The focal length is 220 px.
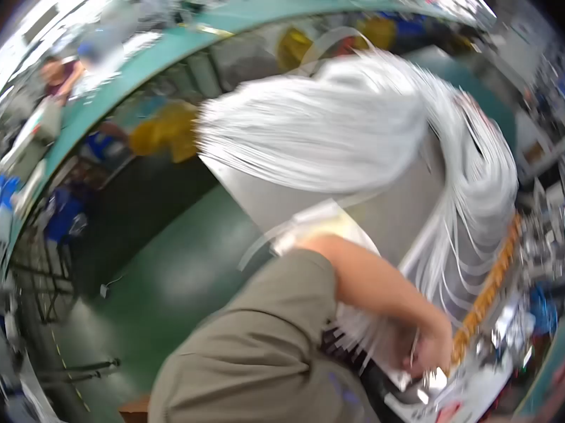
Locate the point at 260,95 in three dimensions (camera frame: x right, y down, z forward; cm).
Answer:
(-4.1, -22.3, 37.2)

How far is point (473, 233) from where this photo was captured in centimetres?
35.0

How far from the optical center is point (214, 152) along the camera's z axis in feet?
1.375

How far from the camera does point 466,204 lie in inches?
14.02

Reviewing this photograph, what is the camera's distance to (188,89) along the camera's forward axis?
1.736m

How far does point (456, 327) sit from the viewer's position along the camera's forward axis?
0.935 ft

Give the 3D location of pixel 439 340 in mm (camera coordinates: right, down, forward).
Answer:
(232, 185, 214)

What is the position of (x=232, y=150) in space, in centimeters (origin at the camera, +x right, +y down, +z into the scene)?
(-9.7, -12.0, 40.8)

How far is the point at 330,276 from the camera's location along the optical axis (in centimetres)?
24.1

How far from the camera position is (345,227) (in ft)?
1.182

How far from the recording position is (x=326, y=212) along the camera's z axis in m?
0.369

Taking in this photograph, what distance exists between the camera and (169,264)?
3.973ft
